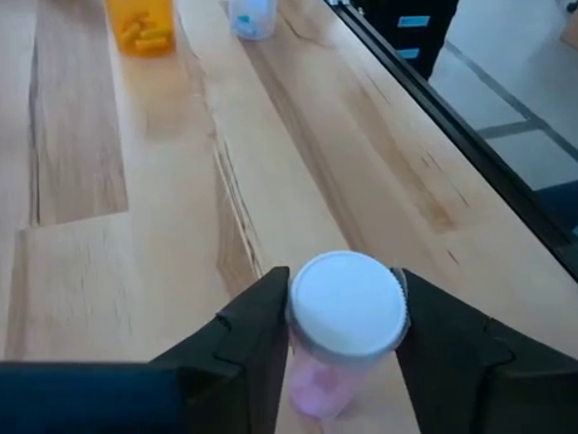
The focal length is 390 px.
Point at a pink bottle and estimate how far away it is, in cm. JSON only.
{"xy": [346, 293], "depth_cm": 9.0}
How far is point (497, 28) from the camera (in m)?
2.382
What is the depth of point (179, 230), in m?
0.169
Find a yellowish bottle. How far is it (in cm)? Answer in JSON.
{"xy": [139, 27], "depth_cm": 24.3}
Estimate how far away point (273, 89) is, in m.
0.247
